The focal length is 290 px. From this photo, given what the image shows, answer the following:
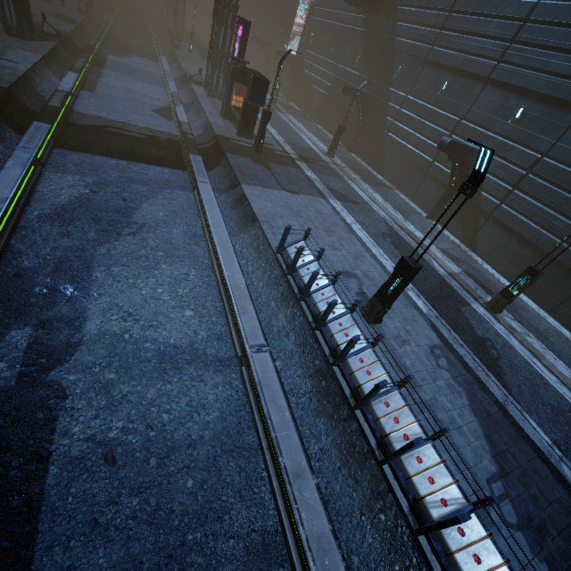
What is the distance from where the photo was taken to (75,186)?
11500mm

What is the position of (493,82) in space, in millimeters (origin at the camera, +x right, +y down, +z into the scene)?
(12804, -12475, 17547)

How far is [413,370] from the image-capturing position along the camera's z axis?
859 cm

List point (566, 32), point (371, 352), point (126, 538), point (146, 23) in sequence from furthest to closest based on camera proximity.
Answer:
point (146, 23), point (566, 32), point (371, 352), point (126, 538)

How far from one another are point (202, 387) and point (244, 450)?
1.79 meters

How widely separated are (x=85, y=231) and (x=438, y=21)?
2697 cm

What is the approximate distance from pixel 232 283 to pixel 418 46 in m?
25.2

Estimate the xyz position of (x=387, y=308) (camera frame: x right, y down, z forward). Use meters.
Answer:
(3.23, 0.72, 9.04)

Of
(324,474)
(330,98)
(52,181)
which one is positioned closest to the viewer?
(324,474)

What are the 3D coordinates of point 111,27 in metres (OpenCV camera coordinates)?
(-25.81, -38.22, 42.25)

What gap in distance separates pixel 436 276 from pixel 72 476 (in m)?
14.9

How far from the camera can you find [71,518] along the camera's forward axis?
4809 millimetres

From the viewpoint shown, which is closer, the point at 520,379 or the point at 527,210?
the point at 520,379

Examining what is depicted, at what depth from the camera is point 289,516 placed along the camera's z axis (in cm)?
567

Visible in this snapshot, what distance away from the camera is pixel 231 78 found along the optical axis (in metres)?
20.3

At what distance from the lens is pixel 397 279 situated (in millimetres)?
8930

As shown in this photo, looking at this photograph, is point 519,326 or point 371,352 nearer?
point 371,352

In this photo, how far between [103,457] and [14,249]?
6.81 m

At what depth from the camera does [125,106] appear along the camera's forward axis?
65.6ft

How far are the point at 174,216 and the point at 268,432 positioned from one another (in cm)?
965

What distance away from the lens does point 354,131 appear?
28.7m

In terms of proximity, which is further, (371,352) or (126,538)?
(371,352)

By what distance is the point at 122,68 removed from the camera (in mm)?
27312
